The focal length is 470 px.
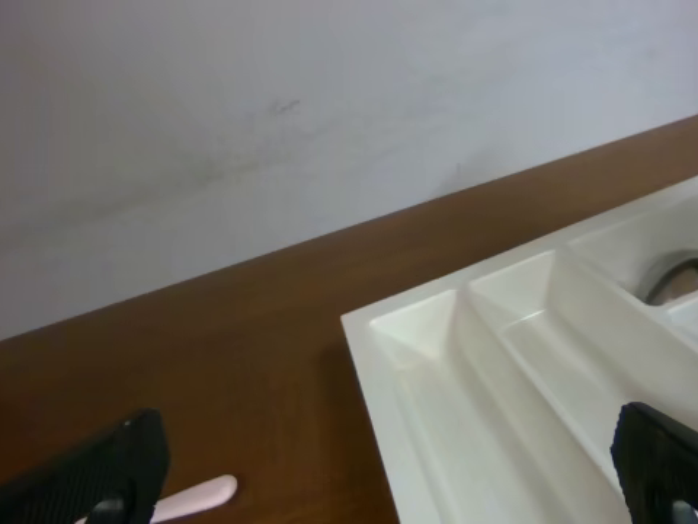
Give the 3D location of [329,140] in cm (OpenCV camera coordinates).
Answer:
(-2.2, -14.6, 57.3)

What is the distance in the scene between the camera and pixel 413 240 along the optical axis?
53.4 cm

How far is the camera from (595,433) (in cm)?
26.6

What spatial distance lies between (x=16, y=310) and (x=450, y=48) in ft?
2.08

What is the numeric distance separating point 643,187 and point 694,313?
0.27 m

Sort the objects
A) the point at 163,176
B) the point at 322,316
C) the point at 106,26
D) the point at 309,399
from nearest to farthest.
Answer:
the point at 309,399 → the point at 322,316 → the point at 106,26 → the point at 163,176

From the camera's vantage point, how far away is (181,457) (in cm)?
36.2

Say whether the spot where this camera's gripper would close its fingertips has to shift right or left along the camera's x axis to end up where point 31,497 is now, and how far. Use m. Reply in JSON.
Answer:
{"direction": "left", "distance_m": 0.050}

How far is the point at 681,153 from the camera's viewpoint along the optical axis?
1.649 ft

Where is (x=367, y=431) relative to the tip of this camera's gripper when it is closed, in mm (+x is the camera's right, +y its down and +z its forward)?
(5, 82, 228)

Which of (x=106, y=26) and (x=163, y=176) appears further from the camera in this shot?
(x=163, y=176)

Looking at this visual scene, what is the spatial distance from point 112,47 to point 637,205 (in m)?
0.54

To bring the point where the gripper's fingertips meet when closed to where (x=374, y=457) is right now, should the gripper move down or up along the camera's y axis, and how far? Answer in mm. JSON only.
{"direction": "down", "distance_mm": 92}

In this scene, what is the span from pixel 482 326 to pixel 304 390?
0.15 metres

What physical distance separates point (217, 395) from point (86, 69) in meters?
0.38

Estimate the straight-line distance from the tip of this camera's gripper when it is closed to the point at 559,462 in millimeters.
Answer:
211

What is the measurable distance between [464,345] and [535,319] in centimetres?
6.2

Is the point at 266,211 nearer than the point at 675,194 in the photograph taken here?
No

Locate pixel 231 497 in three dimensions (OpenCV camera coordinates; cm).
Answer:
(-7.5, 15.3, 31.4)

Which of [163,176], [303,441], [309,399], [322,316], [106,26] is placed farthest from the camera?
[163,176]

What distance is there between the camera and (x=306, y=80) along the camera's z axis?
1.783 feet

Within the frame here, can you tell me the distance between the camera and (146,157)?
0.57m

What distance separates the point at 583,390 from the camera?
0.967 ft

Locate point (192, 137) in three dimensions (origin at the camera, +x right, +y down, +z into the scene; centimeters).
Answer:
(-17.9, -14.4, 56.6)

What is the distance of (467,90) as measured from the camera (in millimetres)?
554

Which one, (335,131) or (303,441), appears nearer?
(303,441)

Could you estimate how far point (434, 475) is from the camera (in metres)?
0.27
